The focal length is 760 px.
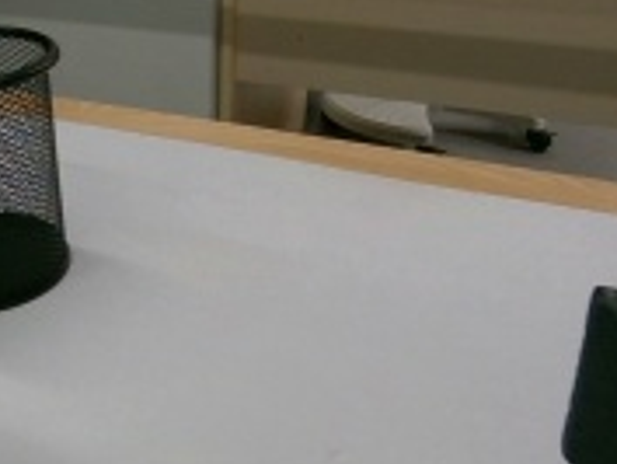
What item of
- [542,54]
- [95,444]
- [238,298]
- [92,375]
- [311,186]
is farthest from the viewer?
[542,54]

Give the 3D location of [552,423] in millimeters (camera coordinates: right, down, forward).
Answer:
(79, 64, 270)

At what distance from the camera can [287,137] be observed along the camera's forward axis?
1.794 feet

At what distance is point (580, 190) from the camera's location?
0.491 meters

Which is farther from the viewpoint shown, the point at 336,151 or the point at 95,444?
the point at 336,151

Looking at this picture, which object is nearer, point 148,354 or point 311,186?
point 148,354

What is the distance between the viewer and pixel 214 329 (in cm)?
30.0

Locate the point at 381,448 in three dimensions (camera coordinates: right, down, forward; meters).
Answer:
(0.022, 0.070, 0.250)

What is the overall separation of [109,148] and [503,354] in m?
0.266

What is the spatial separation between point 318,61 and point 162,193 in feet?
3.880

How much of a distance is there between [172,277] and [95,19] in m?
1.396

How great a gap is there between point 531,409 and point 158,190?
0.224 meters

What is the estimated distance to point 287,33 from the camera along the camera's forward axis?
60.17 inches

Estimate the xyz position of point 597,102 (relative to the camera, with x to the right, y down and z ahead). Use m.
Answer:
(0.481, -0.219, 1.436)

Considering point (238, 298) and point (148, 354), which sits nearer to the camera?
point (148, 354)

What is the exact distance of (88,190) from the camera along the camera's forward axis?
0.406 meters

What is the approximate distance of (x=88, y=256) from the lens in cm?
34.3

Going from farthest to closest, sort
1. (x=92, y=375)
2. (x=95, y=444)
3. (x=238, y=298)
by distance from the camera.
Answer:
(x=238, y=298) → (x=92, y=375) → (x=95, y=444)

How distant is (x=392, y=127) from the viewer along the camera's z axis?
2.020 meters

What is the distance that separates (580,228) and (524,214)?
0.026m

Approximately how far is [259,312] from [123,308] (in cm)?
5.6

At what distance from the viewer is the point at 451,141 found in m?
2.155

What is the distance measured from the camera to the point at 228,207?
0.397m
